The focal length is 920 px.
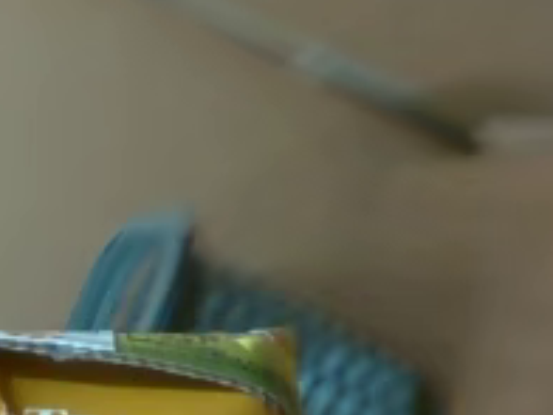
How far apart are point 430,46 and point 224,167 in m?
0.326

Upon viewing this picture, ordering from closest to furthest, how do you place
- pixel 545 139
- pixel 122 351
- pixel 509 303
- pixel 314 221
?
1. pixel 122 351
2. pixel 509 303
3. pixel 545 139
4. pixel 314 221

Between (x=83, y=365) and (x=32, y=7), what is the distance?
0.925m

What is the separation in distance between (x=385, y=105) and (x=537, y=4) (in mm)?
367

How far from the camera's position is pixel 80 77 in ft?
3.198

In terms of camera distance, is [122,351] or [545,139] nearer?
[122,351]

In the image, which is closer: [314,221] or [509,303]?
[509,303]

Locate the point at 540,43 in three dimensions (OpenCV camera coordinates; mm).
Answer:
(176, -112, 683)

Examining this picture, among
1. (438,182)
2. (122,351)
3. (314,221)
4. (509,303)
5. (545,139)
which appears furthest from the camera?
(314,221)

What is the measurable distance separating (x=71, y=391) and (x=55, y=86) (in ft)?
3.001

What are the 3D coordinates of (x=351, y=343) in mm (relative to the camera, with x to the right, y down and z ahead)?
(60, 116, 802)

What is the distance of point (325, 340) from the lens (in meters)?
0.796

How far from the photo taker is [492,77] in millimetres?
783

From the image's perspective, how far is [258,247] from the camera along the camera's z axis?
1037 millimetres

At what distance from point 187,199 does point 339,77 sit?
207 millimetres

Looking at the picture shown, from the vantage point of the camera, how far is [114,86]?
3.238ft

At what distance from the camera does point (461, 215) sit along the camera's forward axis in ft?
2.971

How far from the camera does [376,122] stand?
1.078m

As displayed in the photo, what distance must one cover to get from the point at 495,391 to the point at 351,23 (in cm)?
31.4

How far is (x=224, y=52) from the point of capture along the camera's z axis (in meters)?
1.021

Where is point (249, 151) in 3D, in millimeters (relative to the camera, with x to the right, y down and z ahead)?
(-34, -62, 1036)

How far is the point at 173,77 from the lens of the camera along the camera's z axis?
3.306ft
